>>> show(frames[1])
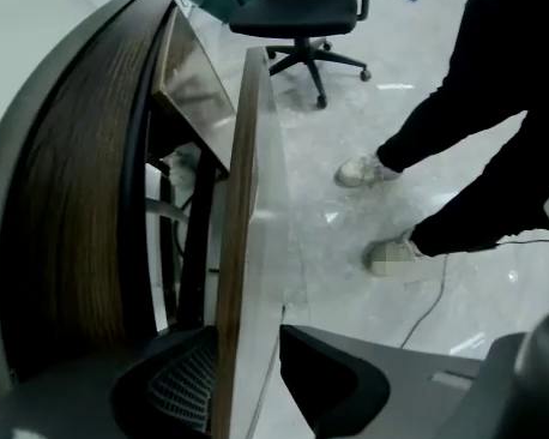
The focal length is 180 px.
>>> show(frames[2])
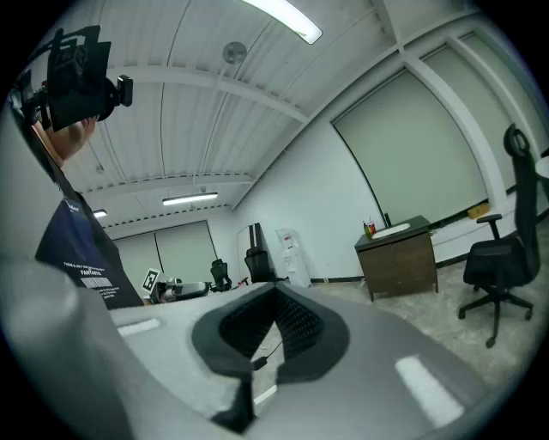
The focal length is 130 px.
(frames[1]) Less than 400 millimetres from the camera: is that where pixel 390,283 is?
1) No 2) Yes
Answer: 1)
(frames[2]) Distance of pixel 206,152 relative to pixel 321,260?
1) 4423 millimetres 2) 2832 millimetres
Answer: 2)
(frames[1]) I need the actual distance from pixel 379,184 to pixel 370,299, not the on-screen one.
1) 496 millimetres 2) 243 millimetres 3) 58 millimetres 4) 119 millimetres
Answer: 1)
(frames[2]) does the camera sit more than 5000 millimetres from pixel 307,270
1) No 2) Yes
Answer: 1)
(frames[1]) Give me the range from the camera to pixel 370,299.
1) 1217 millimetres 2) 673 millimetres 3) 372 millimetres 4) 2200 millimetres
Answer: 2)
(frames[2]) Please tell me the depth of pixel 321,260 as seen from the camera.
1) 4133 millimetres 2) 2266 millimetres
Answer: 2)
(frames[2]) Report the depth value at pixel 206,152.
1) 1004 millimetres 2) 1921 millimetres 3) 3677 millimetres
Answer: 2)
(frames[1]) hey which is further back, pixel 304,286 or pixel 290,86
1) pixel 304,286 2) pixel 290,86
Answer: 2)
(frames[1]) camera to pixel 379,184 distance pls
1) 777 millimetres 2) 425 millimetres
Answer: 1)
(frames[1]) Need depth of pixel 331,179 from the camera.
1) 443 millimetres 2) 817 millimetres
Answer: 2)
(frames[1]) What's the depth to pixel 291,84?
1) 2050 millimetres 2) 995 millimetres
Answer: 2)
